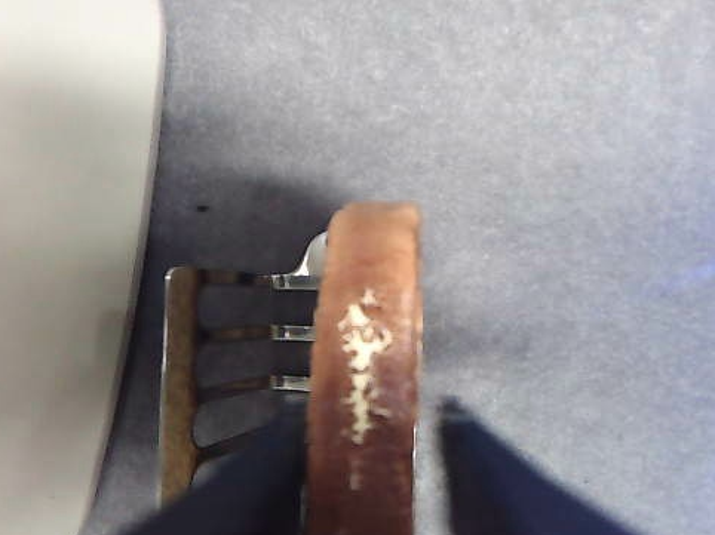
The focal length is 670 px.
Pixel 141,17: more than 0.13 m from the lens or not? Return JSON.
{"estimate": true}
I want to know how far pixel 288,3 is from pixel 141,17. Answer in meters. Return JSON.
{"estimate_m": 0.057}
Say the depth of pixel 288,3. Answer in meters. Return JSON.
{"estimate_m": 0.261}
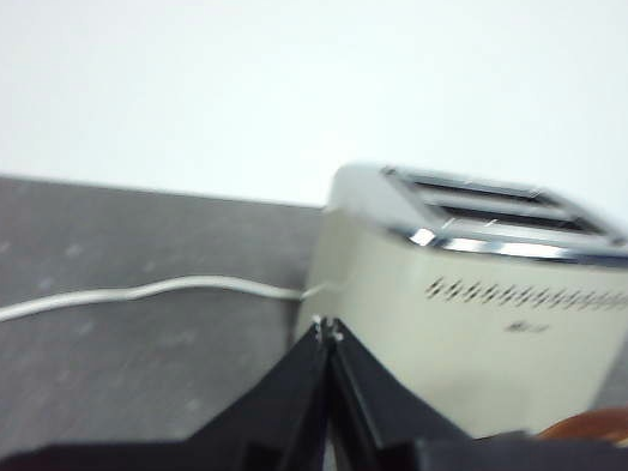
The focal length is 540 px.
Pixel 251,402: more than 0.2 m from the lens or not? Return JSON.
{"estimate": false}
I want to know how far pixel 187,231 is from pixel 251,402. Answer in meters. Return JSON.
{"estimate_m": 0.606}
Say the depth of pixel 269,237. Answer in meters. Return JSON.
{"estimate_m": 0.714}
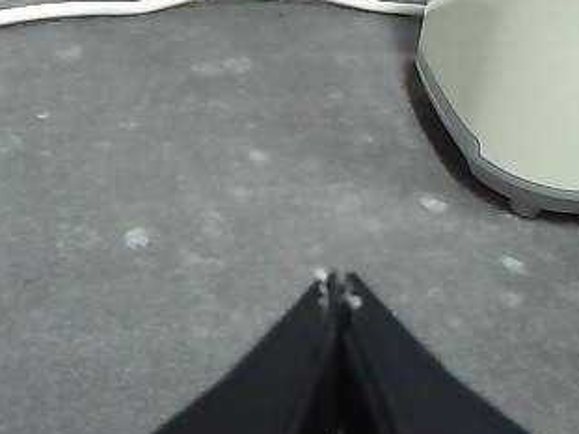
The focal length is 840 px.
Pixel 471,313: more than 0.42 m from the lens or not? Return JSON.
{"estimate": false}
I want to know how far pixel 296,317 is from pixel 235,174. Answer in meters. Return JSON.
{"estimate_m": 0.249}
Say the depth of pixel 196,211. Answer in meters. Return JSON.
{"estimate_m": 0.340}
